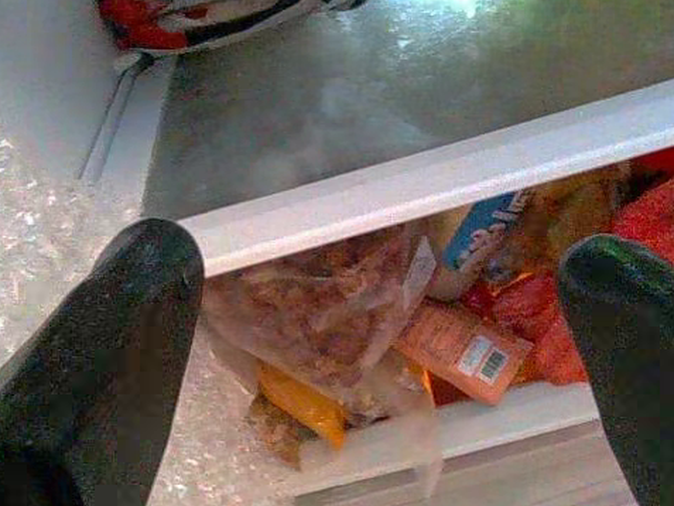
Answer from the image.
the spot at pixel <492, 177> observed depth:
23.2 centimetres
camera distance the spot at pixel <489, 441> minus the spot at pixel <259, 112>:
8.9 centimetres
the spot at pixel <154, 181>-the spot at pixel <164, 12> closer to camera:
The spot at pixel <154, 181>
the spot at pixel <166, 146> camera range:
32.7 centimetres
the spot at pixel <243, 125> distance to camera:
32.4 centimetres
